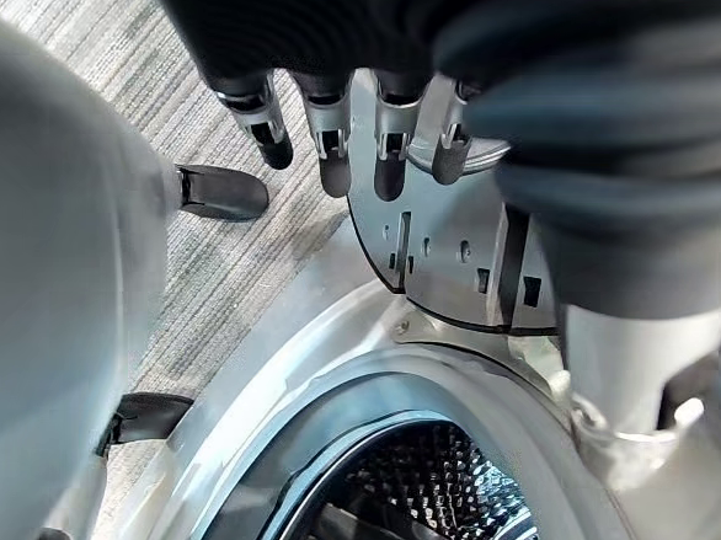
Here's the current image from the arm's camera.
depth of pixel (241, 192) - 53 centimetres
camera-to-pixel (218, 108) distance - 56 centimetres
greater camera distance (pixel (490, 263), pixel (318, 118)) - pixel (490, 263)
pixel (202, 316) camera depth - 58 centimetres
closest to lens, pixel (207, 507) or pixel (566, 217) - pixel (566, 217)
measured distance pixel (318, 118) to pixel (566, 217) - 11 centimetres
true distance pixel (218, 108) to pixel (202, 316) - 30 centimetres
